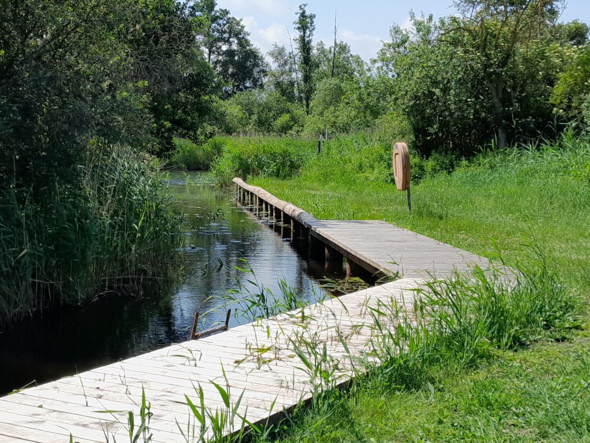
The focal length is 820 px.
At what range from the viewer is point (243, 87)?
67727 millimetres

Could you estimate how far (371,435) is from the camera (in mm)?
4126

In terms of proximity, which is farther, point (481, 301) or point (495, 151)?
point (495, 151)

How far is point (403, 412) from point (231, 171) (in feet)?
79.8

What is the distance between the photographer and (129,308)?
9952mm

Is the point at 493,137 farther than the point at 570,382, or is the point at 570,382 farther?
the point at 493,137

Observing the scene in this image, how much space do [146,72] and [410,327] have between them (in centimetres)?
1743

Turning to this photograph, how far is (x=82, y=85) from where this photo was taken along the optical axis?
10.6 meters

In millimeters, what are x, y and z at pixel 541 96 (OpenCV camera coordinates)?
(5891, -3000, 20380)

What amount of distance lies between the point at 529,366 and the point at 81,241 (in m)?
5.95

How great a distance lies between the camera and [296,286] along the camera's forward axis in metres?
11.2

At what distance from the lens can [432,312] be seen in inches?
242

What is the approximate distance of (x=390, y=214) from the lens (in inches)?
567

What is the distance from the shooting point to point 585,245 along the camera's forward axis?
9780 mm

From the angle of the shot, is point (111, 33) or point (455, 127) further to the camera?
point (455, 127)

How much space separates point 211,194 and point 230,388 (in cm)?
2138

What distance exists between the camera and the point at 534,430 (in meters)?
4.14

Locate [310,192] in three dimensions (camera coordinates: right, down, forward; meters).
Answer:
(0.37, -0.71, 20.27)

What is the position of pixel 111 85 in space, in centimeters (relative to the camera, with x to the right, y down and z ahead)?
(-354, -264, 1552)

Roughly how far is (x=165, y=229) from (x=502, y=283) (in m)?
5.63

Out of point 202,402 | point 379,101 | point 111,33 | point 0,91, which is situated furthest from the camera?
point 379,101

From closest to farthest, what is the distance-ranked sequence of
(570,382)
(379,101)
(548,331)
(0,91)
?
(570,382) → (548,331) → (0,91) → (379,101)

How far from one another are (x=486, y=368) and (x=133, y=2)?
347 inches
